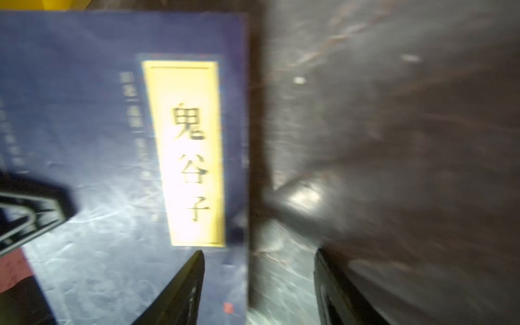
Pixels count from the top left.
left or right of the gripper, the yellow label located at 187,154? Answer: left
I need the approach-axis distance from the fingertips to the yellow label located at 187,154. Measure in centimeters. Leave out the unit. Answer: 1.4
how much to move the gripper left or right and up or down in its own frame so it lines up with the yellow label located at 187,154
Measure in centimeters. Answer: left by 3.1; up by 5.1
